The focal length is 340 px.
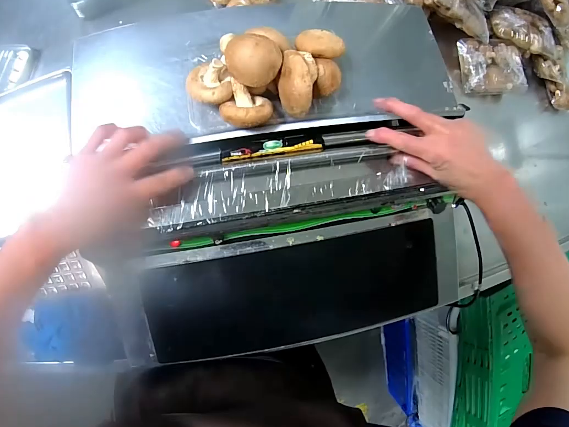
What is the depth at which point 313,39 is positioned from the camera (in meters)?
0.331

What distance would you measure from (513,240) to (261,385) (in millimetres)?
326

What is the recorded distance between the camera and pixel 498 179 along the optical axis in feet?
1.012

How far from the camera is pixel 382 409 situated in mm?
1308

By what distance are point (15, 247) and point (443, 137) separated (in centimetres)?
42.9

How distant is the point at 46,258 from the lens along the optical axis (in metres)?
0.246

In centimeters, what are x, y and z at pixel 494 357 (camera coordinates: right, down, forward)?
(50.6, 33.6, 63.9)

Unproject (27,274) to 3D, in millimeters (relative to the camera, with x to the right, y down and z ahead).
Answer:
(-228, 56, 237)

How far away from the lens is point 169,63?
35.0cm

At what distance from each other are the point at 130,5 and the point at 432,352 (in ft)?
3.986

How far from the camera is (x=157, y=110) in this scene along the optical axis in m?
0.344

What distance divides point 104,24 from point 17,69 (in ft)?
0.619

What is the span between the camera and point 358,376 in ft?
4.216

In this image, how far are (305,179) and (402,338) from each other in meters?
0.973

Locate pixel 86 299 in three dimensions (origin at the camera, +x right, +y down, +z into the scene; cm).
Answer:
(-29.3, 13.0, 43.4)

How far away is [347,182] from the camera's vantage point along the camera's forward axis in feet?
1.209

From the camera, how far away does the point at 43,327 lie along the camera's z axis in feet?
1.432

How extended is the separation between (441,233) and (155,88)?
413 mm
